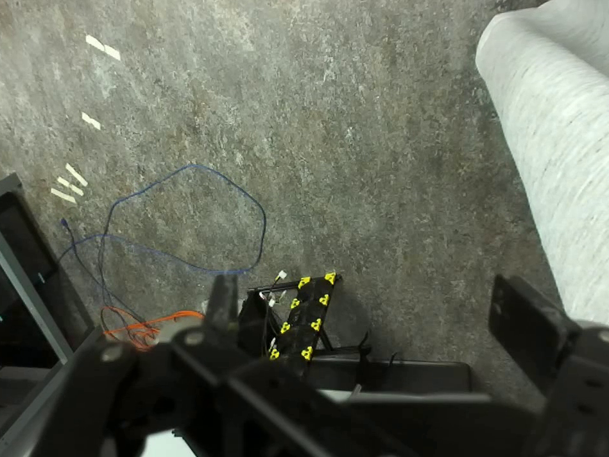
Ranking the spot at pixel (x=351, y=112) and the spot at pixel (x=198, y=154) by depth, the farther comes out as the spot at pixel (x=198, y=154).
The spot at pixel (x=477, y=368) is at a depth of 6 feet.
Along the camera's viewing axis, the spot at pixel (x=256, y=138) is 5 feet out.
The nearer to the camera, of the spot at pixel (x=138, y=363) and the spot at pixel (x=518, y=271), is the spot at pixel (x=138, y=363).
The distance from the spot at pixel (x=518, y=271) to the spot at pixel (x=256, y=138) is 3 feet.
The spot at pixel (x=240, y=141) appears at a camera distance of 5 feet.
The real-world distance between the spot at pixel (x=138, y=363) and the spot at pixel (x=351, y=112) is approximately 4 feet.
